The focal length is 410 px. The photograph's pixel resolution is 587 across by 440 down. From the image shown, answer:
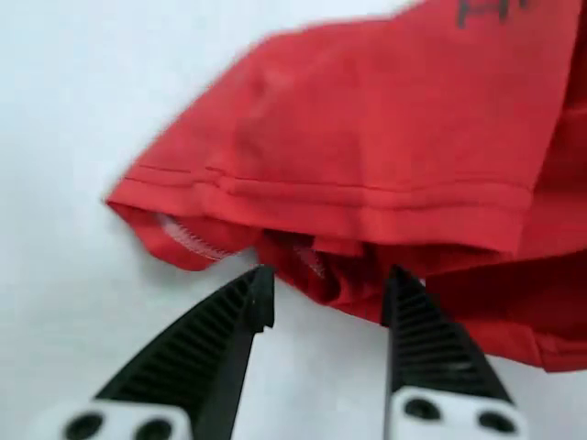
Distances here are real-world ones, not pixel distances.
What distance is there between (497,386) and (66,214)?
0.647 ft

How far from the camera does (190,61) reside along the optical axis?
0.212 m

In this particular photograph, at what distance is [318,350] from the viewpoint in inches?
7.31

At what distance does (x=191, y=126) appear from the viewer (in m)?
0.188

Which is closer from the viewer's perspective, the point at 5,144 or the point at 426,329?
the point at 426,329

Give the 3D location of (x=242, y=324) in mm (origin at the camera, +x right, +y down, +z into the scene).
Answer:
(-13, 27, 109)

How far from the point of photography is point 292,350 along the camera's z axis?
187mm

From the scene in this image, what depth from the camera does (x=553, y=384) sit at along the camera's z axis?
176mm

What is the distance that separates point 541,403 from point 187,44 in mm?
235

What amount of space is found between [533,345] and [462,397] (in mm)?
105

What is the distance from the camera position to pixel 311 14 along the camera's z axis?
211 millimetres

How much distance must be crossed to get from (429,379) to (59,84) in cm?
22.3

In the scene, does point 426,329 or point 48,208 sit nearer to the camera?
point 426,329

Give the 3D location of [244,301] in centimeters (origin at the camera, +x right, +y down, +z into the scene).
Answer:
(-1.4, 2.3, 11.4)

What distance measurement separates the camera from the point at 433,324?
100mm

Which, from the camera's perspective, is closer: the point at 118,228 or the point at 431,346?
the point at 431,346

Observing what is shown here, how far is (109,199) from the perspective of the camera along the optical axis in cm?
18.3

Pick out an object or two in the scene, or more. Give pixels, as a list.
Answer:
- red shirt [368,155]
